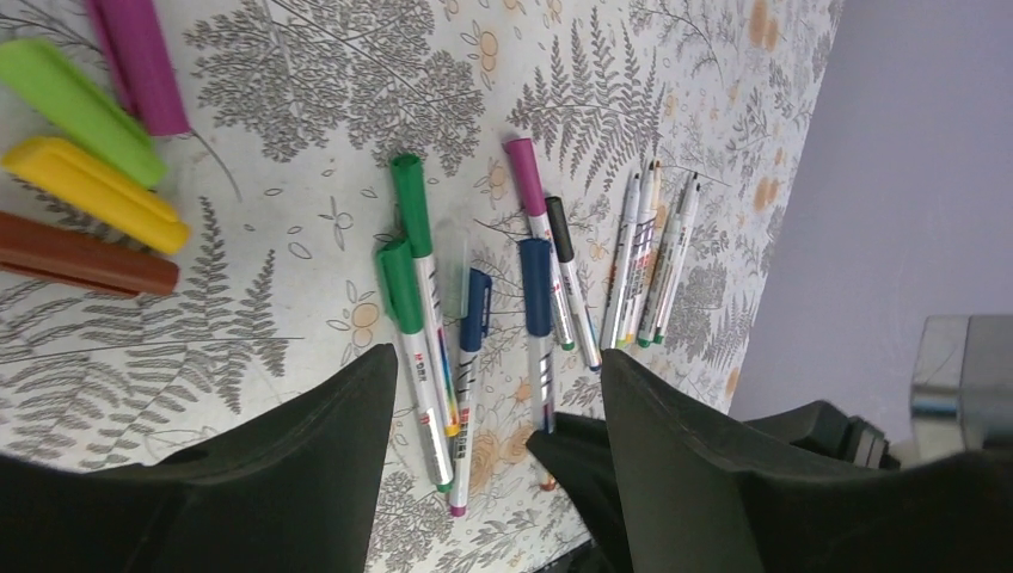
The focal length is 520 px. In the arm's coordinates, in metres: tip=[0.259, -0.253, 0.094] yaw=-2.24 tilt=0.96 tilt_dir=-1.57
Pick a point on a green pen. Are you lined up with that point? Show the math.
Green pen: pixel (399, 287)
Where the gripper would land if it went straight down: (340, 289)
Gap right in the picture ≈ 0.022 m
Gap up in the picture ≈ -0.002 m
Picture right, in the arm's axes = (cos(yaw), sin(yaw)) = (cos(-2.24), sin(-2.24)) = (-0.620, -0.784)
Picture up, in the arm's axes = (-sin(yaw), cos(yaw)) = (0.784, -0.620)
Move = gap right · picture right + gap up · picture up = 0.022 · (-0.620, -0.784) + (-0.002) · (0.784, -0.620) = (-0.015, -0.016) m
Target = tip + move = (0.259, -0.253) + (-0.015, -0.016) = (0.244, -0.269) m
Length of the move = √((-0.015)² + (-0.016)²) = 0.022 m
Lined up (within 0.02 m)? 0.022 ≥ 0.02, so no
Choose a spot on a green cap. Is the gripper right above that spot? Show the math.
Green cap: pixel (406, 166)
Where the gripper would land if it went straight down: (340, 289)
Gap right in the picture ≈ 0.028 m
Gap up in the picture ≈ 0.047 m
Picture right, in the arm's axes = (cos(yaw), sin(yaw)) = (cos(-2.24), sin(-2.24)) = (-0.620, -0.784)
Picture up, in the arm's axes = (-sin(yaw), cos(yaw)) = (0.784, -0.620)
Move = gap right · picture right + gap up · picture up = 0.028 · (-0.620, -0.784) + 0.047 · (0.784, -0.620) = (0.019, -0.051) m
Target = tip + move = (0.259, -0.253) + (0.019, -0.051) = (0.278, -0.304) m
Length of the move = √(0.019² + (-0.051)²) = 0.054 m
Lined up (within 0.02 m)? 0.054 ≥ 0.02, so no
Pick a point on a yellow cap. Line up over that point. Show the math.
Yellow cap: pixel (47, 160)
Where the gripper would land if it went straight down: (340, 289)
Gap right in the picture ≈ -0.079 m
Gap up in the picture ≈ 0.057 m
Picture right, in the arm's axes = (cos(yaw), sin(yaw)) = (cos(-2.24), sin(-2.24)) = (-0.620, -0.784)
Picture up, in the arm's axes = (-sin(yaw), cos(yaw)) = (0.784, -0.620)
Move = gap right · picture right + gap up · picture up = -0.079 · (-0.620, -0.784) + 0.057 · (0.784, -0.620) = (0.094, 0.027) m
Target = tip + move = (0.259, -0.253) + (0.094, 0.027) = (0.353, -0.226) m
Length of the move = √(0.094² + 0.027²) = 0.098 m
Lined up before the move (within 0.02 m)? 0.098 ≥ 0.02, so no
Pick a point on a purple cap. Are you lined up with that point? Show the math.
Purple cap: pixel (519, 148)
Where the gripper would land if it went straight down: (340, 289)
Gap right in the picture ≈ 0.096 m
Gap up in the picture ≈ 0.051 m
Picture right, in the arm's axes = (cos(yaw), sin(yaw)) = (cos(-2.24), sin(-2.24)) = (-0.620, -0.784)
Picture up, in the arm's axes = (-sin(yaw), cos(yaw)) = (0.784, -0.620)
Move = gap right · picture right + gap up · picture up = 0.096 · (-0.620, -0.784) + 0.051 · (0.784, -0.620) = (-0.020, -0.107) m
Target = tip + move = (0.259, -0.253) + (-0.020, -0.107) = (0.239, -0.360) m
Length of the move = √((-0.020)² + (-0.107)²) = 0.109 m
Lined up (within 0.02 m)? 0.109 ≥ 0.02, so no
